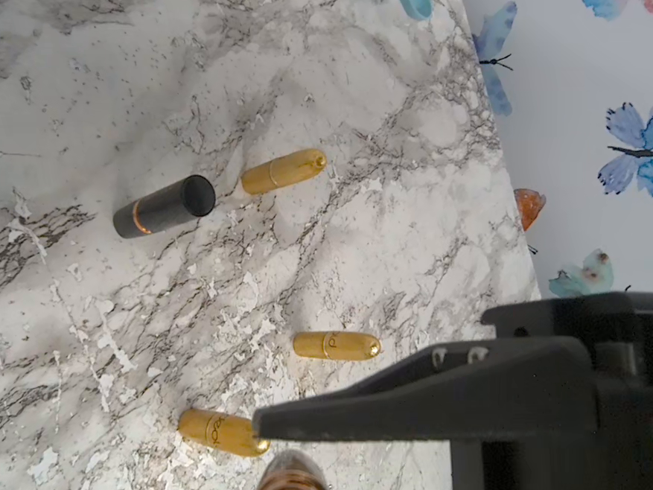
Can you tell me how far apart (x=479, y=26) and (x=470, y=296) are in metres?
0.371

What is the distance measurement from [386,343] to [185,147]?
25.0cm

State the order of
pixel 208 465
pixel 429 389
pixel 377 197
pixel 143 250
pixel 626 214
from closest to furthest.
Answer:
pixel 429 389
pixel 143 250
pixel 208 465
pixel 377 197
pixel 626 214

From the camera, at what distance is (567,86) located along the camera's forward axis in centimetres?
68.9

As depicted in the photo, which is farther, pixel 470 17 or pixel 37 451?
pixel 470 17

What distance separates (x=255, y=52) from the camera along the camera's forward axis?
38.1 cm

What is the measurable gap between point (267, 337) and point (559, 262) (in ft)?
1.849

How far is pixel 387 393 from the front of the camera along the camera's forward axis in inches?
5.22

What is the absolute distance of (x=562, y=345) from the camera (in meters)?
0.125

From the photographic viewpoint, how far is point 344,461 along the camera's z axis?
1.346 feet

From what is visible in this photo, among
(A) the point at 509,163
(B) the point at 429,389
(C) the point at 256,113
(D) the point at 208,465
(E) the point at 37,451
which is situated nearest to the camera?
(B) the point at 429,389

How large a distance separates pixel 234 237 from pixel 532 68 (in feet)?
1.773

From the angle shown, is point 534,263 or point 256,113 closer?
point 256,113

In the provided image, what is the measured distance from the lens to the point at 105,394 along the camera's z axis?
0.273 m

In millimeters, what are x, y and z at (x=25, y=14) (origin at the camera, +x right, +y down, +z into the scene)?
(-165, -118, 258)

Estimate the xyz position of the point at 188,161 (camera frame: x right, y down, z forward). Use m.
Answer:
(-0.093, -0.052, 0.328)

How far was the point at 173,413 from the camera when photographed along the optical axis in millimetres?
303

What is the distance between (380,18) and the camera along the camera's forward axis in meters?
0.511

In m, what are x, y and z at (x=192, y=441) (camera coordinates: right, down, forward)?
(-0.085, 0.116, 0.311)

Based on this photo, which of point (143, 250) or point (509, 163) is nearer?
point (143, 250)

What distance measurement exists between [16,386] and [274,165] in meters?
0.193

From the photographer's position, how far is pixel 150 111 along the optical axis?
310 mm

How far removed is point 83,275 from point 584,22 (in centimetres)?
65.5
